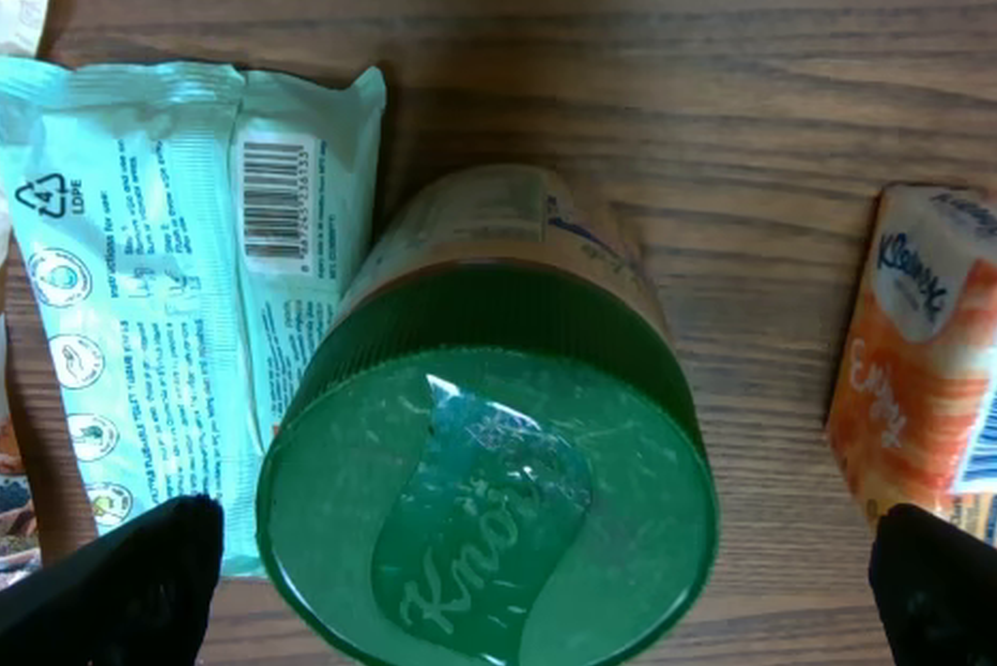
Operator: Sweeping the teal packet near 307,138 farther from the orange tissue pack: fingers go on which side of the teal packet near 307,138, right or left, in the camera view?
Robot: Right.
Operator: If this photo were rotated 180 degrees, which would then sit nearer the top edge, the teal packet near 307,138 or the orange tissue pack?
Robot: The orange tissue pack.
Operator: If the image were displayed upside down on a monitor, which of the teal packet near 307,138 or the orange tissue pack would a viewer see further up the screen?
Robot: The orange tissue pack.
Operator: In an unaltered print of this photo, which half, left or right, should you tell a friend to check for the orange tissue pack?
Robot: Right.
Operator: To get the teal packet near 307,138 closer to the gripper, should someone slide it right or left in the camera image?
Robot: Right.
